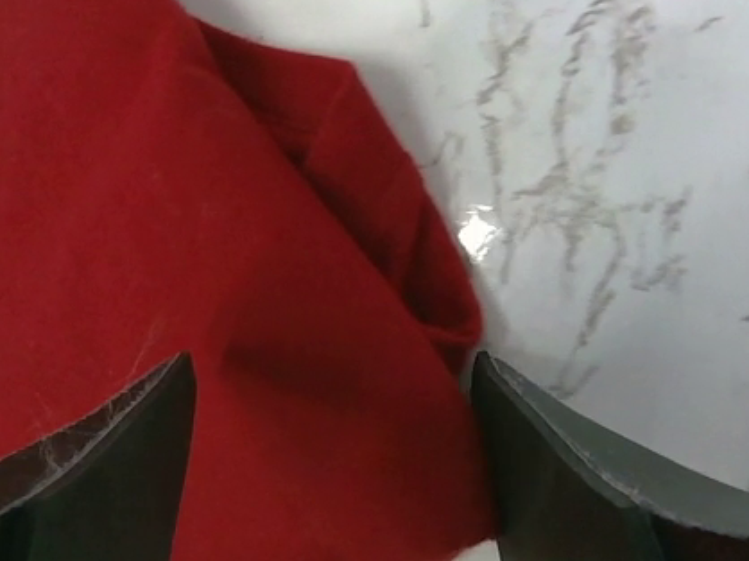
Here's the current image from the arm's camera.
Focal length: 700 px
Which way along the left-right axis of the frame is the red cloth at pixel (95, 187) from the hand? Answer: Left.
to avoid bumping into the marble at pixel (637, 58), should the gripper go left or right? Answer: Left.
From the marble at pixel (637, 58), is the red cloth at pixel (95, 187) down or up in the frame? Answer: Down.
